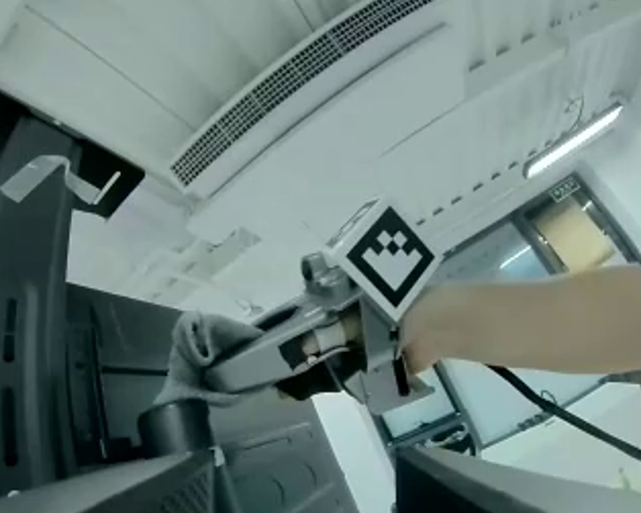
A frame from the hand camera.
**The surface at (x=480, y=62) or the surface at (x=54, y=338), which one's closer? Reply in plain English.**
Checking the surface at (x=54, y=338) against the surface at (x=480, y=62), the one with less depth is the surface at (x=54, y=338).

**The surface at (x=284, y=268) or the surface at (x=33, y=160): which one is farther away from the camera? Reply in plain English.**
Depth comparison of the surface at (x=284, y=268) and the surface at (x=33, y=160): the farther is the surface at (x=284, y=268).

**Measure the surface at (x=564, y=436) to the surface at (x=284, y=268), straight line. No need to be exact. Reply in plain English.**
The surface at (x=564, y=436) and the surface at (x=284, y=268) are 3.2 metres apart.

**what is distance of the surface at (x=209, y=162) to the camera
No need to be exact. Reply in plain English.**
The depth of the surface at (x=209, y=162) is 1.3 metres.

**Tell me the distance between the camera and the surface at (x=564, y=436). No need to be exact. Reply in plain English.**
The scene depth at the surface at (x=564, y=436) is 2.2 metres.

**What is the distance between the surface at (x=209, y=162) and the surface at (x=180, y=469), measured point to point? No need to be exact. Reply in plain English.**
distance from the surface at (x=209, y=162) to the surface at (x=180, y=469) is roughly 1.4 metres

